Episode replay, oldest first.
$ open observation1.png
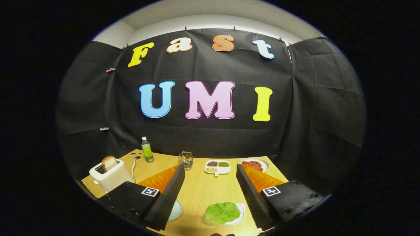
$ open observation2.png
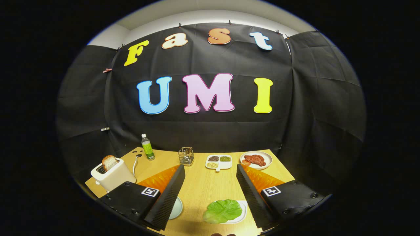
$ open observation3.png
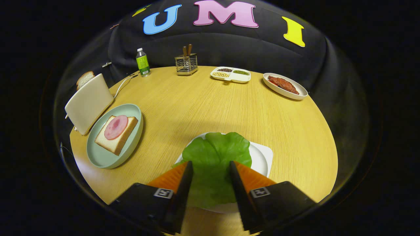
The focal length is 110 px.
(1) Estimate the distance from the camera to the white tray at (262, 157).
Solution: Depth: 15.6 cm.
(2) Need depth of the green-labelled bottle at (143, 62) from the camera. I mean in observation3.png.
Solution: About 40.2 cm.
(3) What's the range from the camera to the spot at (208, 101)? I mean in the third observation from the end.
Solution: Estimated at 74.4 cm.
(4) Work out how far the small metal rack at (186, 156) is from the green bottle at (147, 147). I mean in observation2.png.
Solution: They're about 27.6 cm apart.
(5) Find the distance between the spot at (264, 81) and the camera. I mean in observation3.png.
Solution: About 39.8 cm from the camera.
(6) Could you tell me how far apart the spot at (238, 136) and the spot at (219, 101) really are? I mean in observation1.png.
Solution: I'd say 33.6 cm.
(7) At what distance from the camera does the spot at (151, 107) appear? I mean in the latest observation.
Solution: 27.4 cm, roughly.
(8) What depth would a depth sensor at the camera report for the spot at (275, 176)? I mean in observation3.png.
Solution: 13.4 cm.
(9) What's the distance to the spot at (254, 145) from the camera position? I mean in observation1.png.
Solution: Close to 80.8 cm.
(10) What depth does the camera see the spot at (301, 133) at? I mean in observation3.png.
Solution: That's 20.1 cm.
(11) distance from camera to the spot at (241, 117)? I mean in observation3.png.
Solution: Depth: 24.4 cm.
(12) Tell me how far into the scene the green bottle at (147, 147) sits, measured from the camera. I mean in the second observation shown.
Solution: 60.3 cm or so.
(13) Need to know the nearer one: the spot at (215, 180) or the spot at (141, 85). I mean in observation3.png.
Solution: the spot at (215, 180)
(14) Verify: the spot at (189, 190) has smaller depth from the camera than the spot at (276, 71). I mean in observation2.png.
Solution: yes
